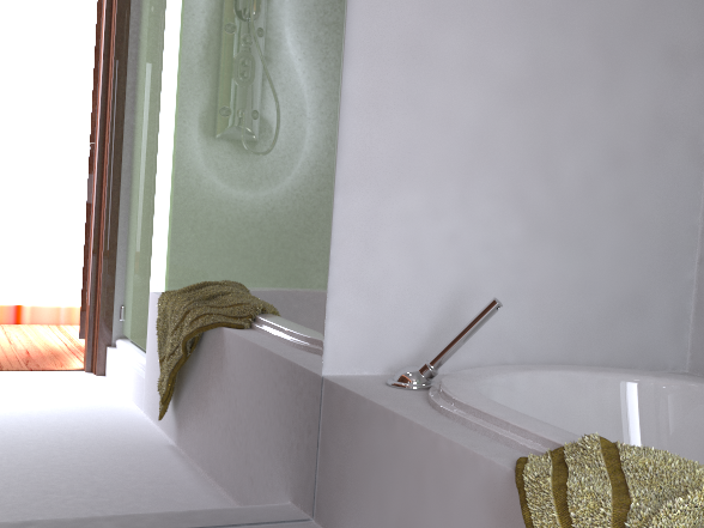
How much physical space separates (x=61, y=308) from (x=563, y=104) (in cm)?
126

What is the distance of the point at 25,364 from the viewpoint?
2102 mm

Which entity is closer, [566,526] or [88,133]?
[566,526]

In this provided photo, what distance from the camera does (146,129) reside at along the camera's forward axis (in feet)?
7.06

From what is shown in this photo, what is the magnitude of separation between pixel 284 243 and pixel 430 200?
372 millimetres

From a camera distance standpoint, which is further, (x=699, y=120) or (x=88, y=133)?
(x=699, y=120)

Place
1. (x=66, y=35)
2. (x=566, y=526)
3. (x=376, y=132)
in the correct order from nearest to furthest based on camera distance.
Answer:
1. (x=566, y=526)
2. (x=66, y=35)
3. (x=376, y=132)

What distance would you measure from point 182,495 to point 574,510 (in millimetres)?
1062

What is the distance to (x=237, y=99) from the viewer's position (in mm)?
2218

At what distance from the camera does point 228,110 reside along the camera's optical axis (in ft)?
7.26

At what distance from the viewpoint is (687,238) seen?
274 cm

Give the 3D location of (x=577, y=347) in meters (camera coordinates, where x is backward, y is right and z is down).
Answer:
(-2.63, 0.57, 0.21)

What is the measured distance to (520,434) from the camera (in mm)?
1787

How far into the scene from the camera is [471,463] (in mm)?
1740

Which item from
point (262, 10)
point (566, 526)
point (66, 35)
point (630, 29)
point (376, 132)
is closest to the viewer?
point (566, 526)

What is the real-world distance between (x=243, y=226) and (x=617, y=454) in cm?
100

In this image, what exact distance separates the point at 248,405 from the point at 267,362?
0.10 meters

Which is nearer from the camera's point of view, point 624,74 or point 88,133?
point 88,133

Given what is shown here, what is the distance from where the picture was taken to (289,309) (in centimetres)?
230

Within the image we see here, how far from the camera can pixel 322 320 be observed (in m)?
2.34

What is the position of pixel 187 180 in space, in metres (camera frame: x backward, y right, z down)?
(-2.19, -0.33, -0.17)

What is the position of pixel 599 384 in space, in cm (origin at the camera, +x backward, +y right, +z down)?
(-246, 58, 28)

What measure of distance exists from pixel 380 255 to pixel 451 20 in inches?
22.1
